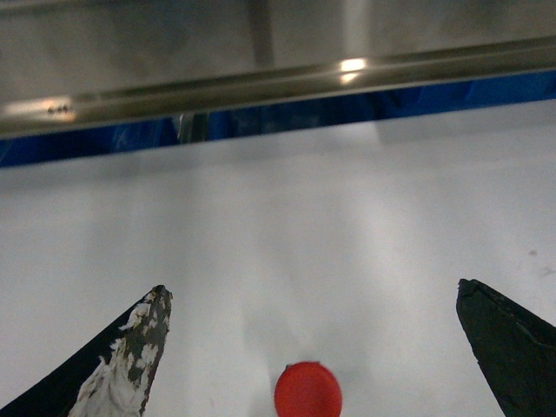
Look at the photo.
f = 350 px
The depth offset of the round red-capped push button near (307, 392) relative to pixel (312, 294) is -4.0 inches.
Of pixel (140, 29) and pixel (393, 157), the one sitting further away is pixel (393, 157).
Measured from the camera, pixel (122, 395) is 3.0 inches away.
